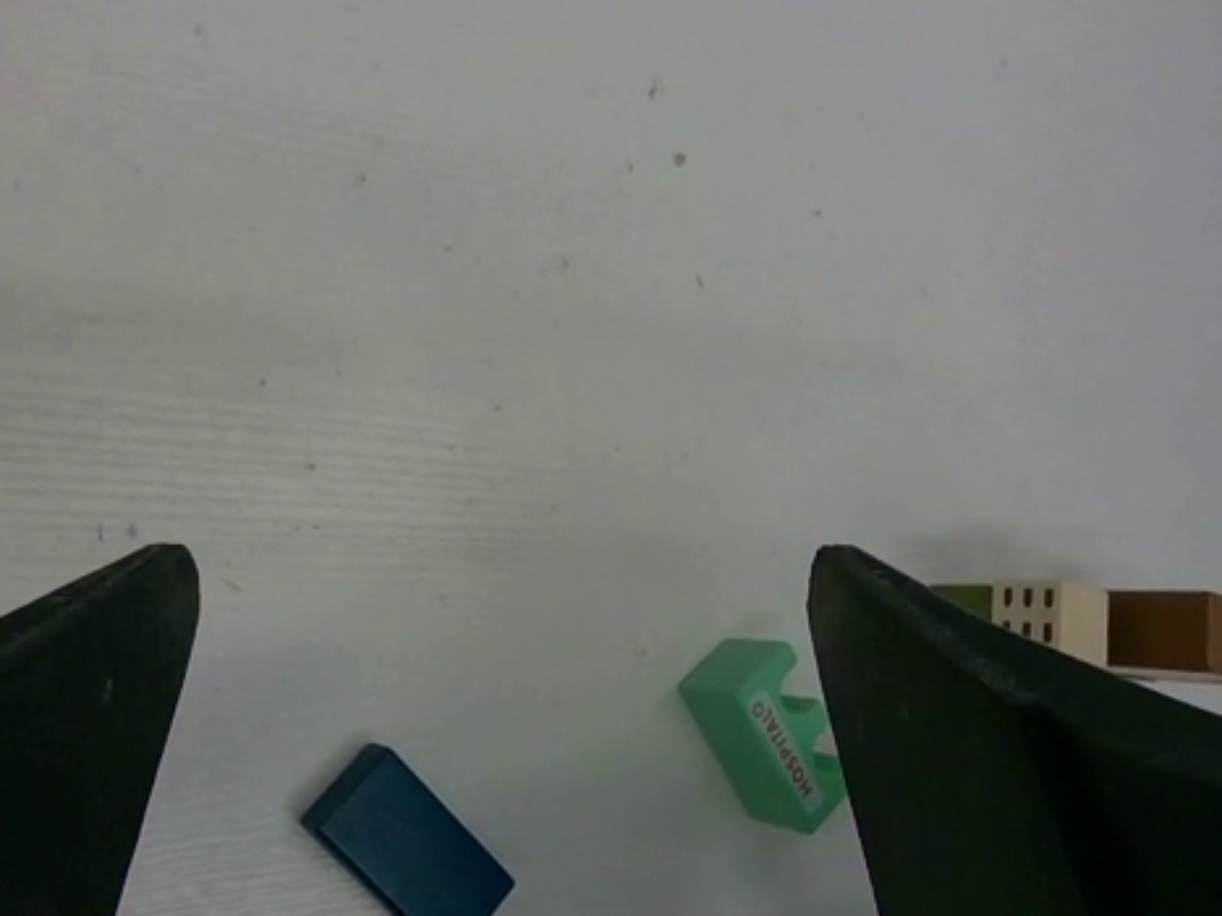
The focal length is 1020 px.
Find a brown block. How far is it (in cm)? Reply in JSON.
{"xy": [1173, 634], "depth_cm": 37.5}
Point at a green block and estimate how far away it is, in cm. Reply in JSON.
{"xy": [760, 734], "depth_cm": 33.9}
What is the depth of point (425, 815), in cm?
29.2
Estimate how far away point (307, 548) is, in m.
0.297
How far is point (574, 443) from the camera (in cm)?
34.8
